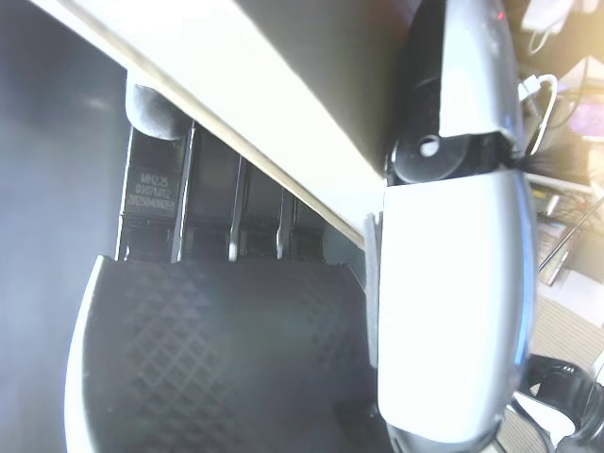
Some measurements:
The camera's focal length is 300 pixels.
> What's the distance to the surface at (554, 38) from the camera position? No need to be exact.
56 centimeters
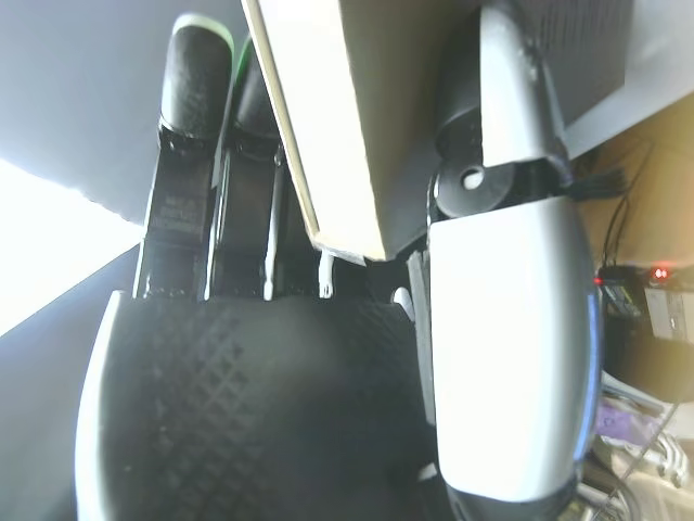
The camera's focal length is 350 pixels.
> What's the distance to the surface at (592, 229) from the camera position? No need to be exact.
76 centimeters
